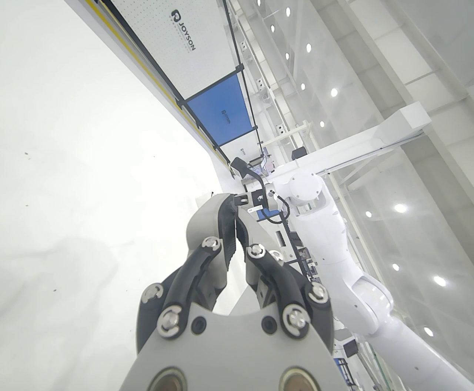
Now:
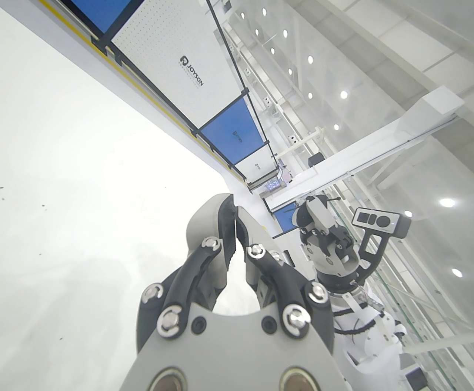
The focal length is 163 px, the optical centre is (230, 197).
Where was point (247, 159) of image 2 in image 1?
[233, 142]
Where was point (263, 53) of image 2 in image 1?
[263, 28]
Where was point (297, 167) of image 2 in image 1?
[280, 158]
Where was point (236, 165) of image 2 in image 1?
[221, 146]
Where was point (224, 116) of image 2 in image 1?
[214, 92]
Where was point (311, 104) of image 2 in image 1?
[302, 95]
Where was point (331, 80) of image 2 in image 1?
[325, 74]
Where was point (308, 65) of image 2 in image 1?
[305, 53]
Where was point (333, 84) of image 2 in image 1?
[325, 79]
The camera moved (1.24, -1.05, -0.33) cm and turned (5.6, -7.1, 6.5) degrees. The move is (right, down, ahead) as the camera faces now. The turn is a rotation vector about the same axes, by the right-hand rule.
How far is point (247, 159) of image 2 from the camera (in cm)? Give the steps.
Match in image 1: (233, 142)
Lens distortion: small
With the camera's turn undone = (233, 142) rotated by (-5.6, 7.1, -6.5) degrees = (248, 158)
Shift in x = 248 - 247 = 1 px, too small to triangulate
Depth ~ 279.2 cm
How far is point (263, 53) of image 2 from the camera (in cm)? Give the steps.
Match in image 1: (263, 28)
Lens distortion: small
With the camera's turn undone = (263, 28) rotated by (-5.6, 7.1, -6.5) degrees = (263, 51)
Shift in y = 51 - 53 = -2 px, too small to triangulate
Depth ~ 452.8 cm
